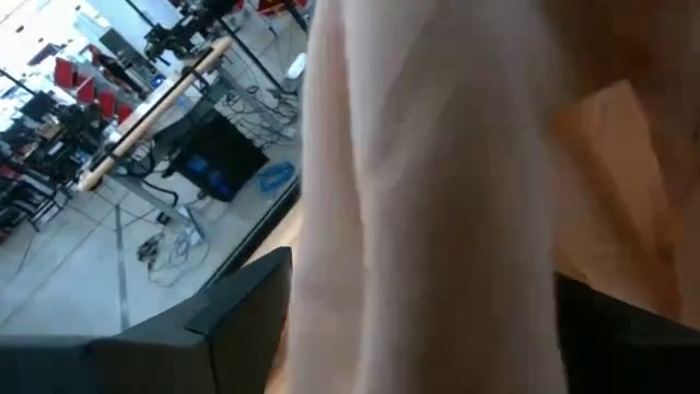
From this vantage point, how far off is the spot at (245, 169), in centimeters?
Roughly 269.9 cm from the viewpoint.
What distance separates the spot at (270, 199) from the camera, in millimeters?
Roughly 2363 mm from the viewpoint.
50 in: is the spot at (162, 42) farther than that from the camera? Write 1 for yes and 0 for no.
1
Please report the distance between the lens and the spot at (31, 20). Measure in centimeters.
About 297.3 cm from the camera.
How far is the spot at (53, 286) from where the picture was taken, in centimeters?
368.6 cm.
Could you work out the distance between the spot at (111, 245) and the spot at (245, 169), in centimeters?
About 192.9 cm.
